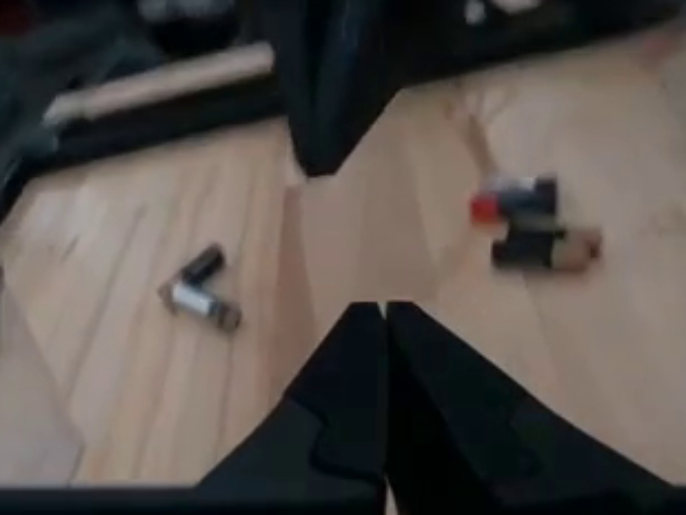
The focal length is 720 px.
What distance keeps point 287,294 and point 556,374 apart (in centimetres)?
16.1

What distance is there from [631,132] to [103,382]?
0.365 m

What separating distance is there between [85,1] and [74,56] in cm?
27.3

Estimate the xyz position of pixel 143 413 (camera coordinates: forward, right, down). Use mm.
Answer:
(378, -105, 82)

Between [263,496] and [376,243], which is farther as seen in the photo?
[376,243]

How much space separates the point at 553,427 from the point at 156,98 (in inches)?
26.26

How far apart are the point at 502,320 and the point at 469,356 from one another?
293 millimetres

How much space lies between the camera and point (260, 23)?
22.1 cm

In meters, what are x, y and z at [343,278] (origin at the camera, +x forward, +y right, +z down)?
(0.425, -0.001, 0.012)

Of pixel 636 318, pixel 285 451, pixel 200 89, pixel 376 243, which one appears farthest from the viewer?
pixel 200 89

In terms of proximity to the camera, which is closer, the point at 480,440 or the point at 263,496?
the point at 263,496

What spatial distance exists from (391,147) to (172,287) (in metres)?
0.196

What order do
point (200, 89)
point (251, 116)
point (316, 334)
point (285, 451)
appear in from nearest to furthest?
point (285, 451) → point (316, 334) → point (251, 116) → point (200, 89)

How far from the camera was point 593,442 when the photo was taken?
6.6cm

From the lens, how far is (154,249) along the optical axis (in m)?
0.498

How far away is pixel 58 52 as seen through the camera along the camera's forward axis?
10.546ft

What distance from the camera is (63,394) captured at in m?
0.403

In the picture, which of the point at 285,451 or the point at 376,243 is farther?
the point at 376,243

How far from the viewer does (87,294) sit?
1.557 feet

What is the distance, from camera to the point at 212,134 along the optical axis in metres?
0.624

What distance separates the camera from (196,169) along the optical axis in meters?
0.578

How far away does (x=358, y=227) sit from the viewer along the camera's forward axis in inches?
18.21

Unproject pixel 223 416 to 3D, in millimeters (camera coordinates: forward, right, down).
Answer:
(364, -61, 79)
